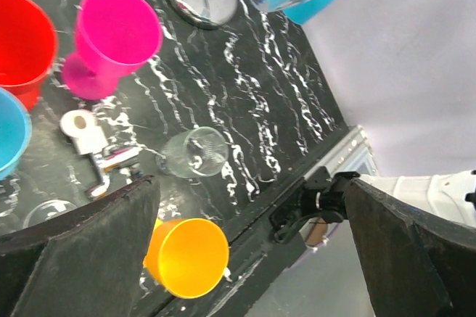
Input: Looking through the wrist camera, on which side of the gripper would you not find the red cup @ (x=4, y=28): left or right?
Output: right
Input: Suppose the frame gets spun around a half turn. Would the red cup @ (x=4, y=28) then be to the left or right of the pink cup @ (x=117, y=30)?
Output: right
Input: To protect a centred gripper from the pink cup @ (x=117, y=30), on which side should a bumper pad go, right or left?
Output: left
